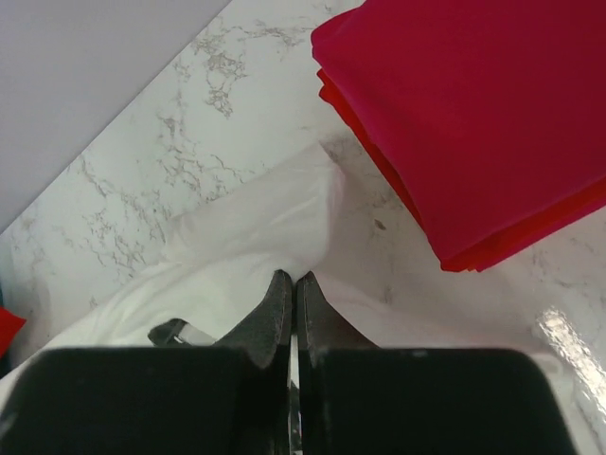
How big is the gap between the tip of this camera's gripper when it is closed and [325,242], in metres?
0.19

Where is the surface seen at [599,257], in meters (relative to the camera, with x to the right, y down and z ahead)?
(0.206, 0.020, 0.252)

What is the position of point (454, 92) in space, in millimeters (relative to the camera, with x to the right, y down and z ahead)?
(91, -81, 218)

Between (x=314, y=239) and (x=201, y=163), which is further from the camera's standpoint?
(x=201, y=163)

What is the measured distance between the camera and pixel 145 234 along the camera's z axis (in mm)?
469

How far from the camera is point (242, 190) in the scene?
15.80 inches

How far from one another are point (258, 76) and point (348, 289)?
0.26 metres

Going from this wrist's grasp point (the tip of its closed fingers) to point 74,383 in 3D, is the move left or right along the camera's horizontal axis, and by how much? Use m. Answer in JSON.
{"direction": "left", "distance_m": 0.018}

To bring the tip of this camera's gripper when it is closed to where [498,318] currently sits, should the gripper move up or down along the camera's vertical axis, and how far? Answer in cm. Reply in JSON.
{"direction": "down", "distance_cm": 4.7}

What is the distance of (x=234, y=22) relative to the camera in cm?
44.7

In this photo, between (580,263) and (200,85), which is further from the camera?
(200,85)

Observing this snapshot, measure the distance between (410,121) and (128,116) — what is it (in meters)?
0.44

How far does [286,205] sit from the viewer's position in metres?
0.37

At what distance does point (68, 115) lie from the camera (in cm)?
49.9

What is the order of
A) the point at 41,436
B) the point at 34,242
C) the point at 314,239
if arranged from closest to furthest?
the point at 41,436 < the point at 314,239 < the point at 34,242

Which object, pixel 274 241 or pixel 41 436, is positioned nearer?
pixel 41 436

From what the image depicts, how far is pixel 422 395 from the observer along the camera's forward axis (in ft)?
0.10

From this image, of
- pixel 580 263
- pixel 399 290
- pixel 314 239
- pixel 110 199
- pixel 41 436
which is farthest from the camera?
pixel 110 199

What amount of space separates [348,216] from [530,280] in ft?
0.50

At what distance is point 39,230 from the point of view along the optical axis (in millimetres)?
587

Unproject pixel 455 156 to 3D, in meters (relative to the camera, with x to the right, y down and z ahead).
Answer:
(0.088, -0.041, 0.210)

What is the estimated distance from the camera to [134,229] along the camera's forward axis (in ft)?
1.57

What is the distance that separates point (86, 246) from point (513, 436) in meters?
0.59

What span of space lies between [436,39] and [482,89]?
0.05 metres

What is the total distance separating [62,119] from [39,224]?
191 mm

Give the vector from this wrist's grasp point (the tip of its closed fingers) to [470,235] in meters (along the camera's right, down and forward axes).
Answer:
(0.097, -0.017, 0.059)

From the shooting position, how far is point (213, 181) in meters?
0.43
